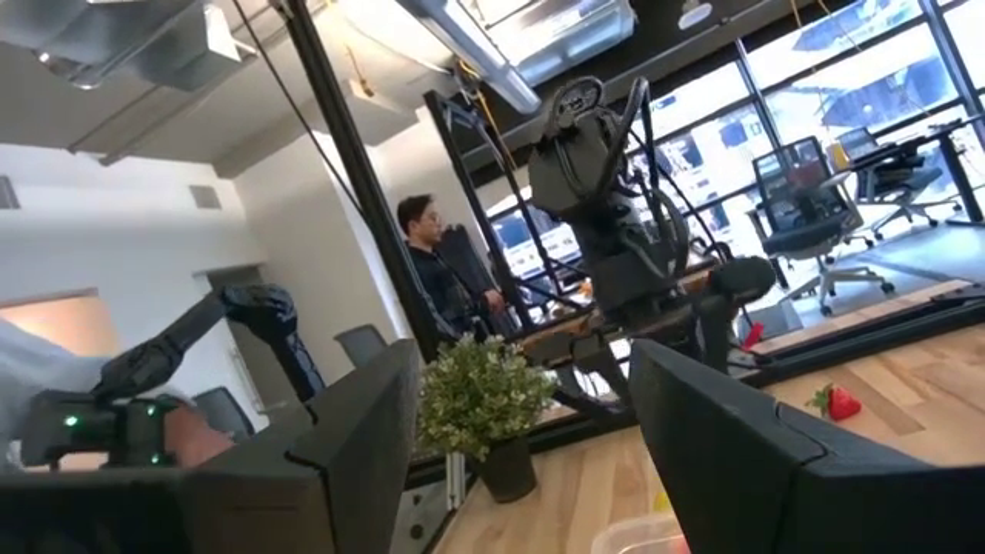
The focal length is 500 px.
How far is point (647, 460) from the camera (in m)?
0.62
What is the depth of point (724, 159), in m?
4.14
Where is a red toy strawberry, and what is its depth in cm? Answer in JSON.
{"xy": [833, 400], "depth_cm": 53.1}
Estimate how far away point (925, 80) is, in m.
3.80
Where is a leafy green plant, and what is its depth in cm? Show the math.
Location: (484, 391)
Edge pixels: (469, 454), (500, 337)
Span in pixels = √((500 − 469)² + (454 − 337)²) = 121 px
Real span ≈ 15.9 cm
Depth = focal length × real span ÷ span in pixels = 500 × 15.9 ÷ 121 = 65.7 cm
